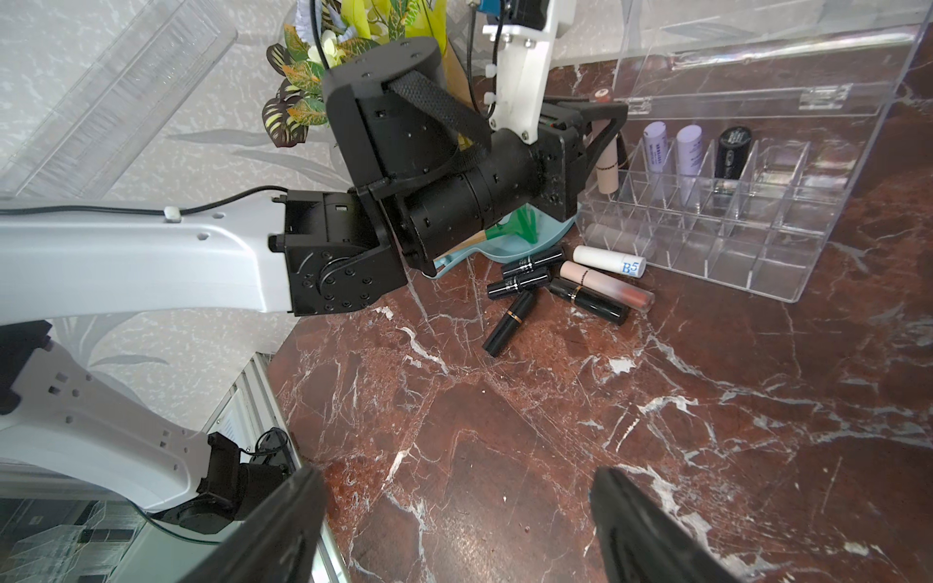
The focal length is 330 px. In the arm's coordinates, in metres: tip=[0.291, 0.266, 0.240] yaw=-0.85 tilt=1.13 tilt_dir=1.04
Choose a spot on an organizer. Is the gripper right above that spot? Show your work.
Organizer: pixel (818, 104)
Going straight down, the gripper lands at: (617, 507)
Error right in the picture ≈ 0.192 m
Error up in the picture ≈ 0.208 m
Picture right, in the arm's axes = (cos(yaw), sin(yaw)) = (cos(-0.85), sin(-0.85)) = (0.660, -0.751)
Picture up, in the arm's axes = (-sin(yaw), cos(yaw)) = (0.751, 0.660)
Move = error right × picture right + error up × picture up = 0.192 × (0.660, -0.751) + 0.208 × (0.751, 0.660) = (0.283, -0.007) m
New position = tip + move = (0.291, 0.266) + (0.283, -0.007) = (0.574, 0.259) m
Distance to move = √(0.283² + (-0.007)²) = 0.283 m
Lined up (within 0.02 m)? 0.283 ≥ 0.02, so no
